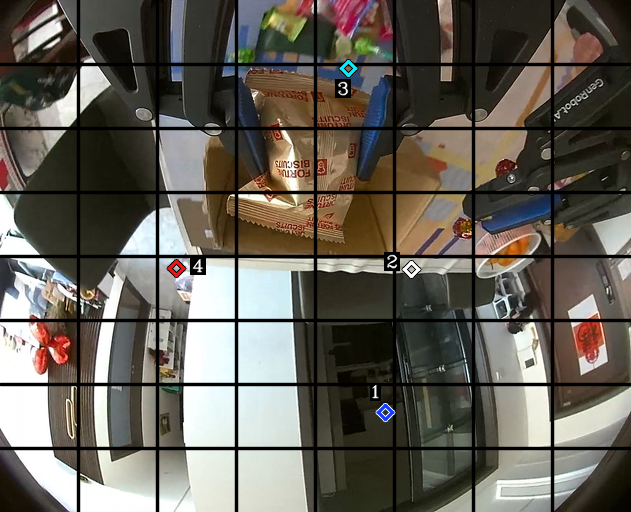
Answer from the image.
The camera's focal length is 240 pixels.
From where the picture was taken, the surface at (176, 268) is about 203.7 centimetres away.
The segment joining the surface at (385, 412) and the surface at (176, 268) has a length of 343.7 centimetres.
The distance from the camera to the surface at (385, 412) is 286.4 centimetres.
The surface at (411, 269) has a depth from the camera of 72.6 centimetres.
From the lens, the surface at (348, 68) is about 25.0 centimetres away.
